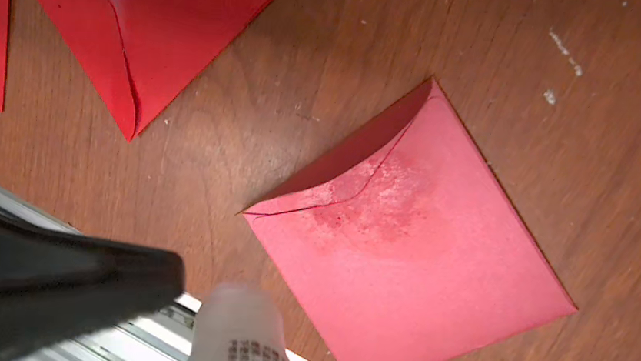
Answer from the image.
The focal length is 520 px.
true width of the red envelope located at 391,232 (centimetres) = 10.5
